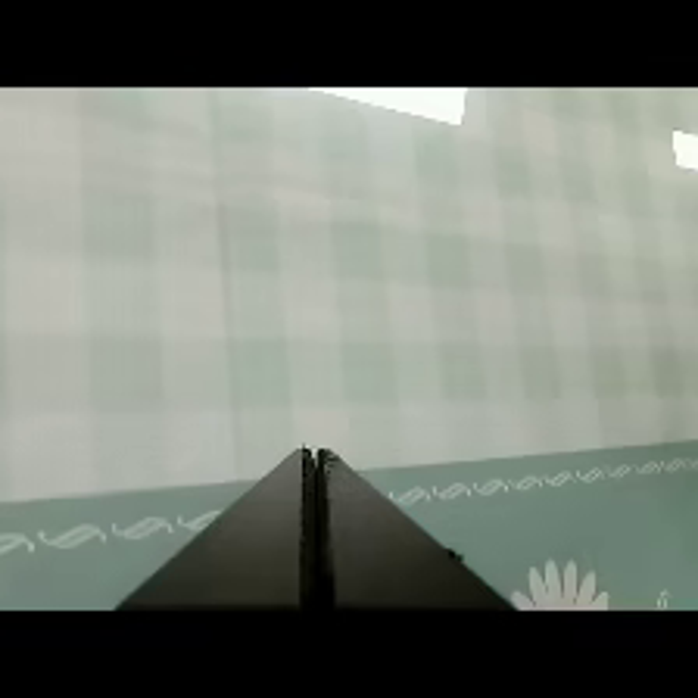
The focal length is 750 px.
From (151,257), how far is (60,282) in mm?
51

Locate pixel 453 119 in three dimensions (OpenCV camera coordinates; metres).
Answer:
(0.095, -0.179, 0.555)

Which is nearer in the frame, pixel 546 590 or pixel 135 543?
pixel 135 543

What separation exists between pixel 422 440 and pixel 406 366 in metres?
0.049

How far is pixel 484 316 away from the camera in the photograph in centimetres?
53.2

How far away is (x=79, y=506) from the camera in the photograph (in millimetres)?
363

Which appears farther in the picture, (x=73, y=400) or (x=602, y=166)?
(x=602, y=166)

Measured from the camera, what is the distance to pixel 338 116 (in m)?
0.496

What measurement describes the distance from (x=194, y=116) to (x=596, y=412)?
365mm

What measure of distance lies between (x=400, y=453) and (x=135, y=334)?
180mm

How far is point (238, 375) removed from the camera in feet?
1.384

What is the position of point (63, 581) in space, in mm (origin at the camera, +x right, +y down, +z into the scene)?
(-123, 104, 352)

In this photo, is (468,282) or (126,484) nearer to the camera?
(126,484)

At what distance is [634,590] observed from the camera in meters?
0.557

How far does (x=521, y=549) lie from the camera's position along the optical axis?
0.507 m

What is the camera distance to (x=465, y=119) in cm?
56.2

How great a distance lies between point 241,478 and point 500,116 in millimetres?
358

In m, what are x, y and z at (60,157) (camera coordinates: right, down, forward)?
(-0.138, -0.107, 0.391)

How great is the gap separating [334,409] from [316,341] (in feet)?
0.141

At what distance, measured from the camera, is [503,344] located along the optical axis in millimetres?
537

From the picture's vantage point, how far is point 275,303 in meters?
0.444
